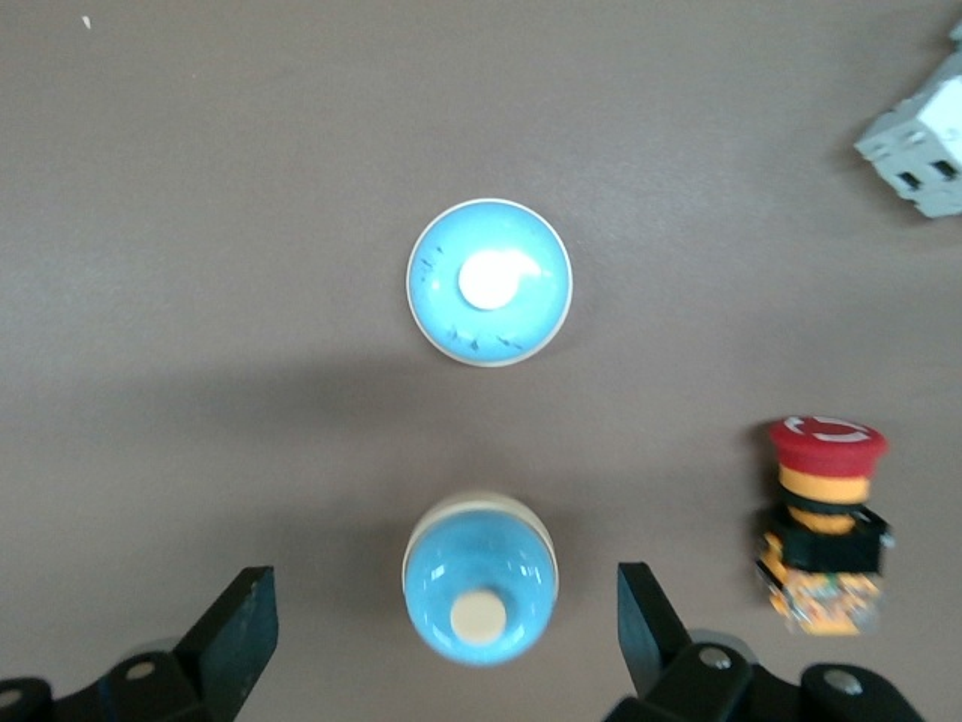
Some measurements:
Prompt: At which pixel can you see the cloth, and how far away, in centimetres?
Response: No cloth in view, so I can't say.

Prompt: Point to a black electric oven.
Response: I can't spot any black electric oven.

Prompt: is the blue bell @ (483, 579) thinner than 13 cm across
Write 1 for yes and 0 for no.
Response: 1

Prompt: Find the red push-button and give the pixel.
Response: (824, 519)

